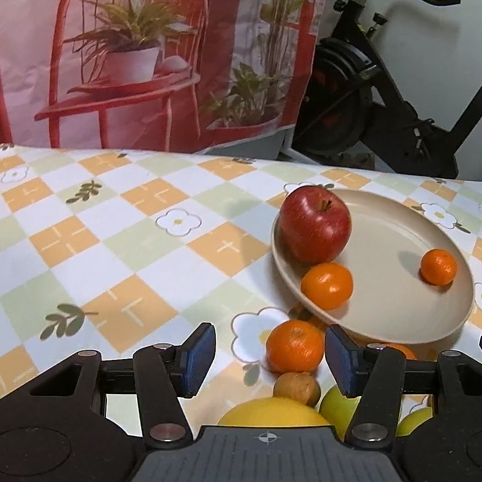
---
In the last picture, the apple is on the right.
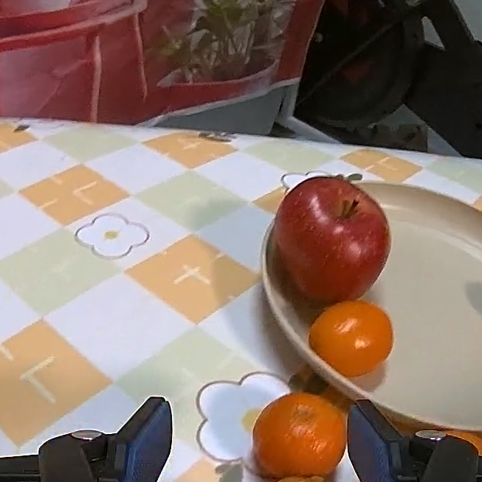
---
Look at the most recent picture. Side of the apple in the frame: right.
